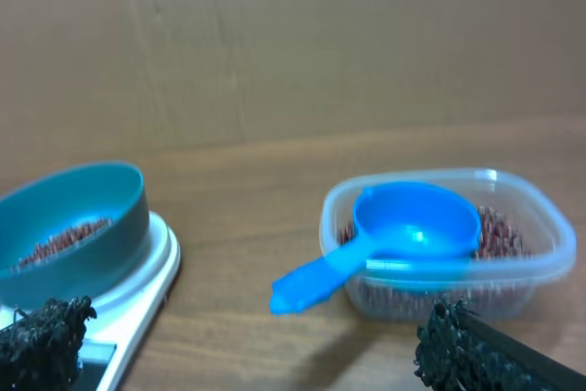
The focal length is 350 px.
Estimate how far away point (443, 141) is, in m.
0.499
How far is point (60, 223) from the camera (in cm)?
38.2
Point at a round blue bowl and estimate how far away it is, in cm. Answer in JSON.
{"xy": [90, 191], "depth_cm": 38.7}
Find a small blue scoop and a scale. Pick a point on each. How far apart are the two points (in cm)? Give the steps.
Small blue scoop: pixel (416, 221), depth ≈ 29.1 cm
Scale: pixel (126, 305), depth ≈ 30.4 cm
Difference across the image ≈ 25.6 cm
Depth difference = 30.4 − 29.1 = 1.3 cm
Total distance = √(difference across the image² + depth difference²) = √(25.6² + 1.3²) = 25.6 cm
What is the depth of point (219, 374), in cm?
25.9
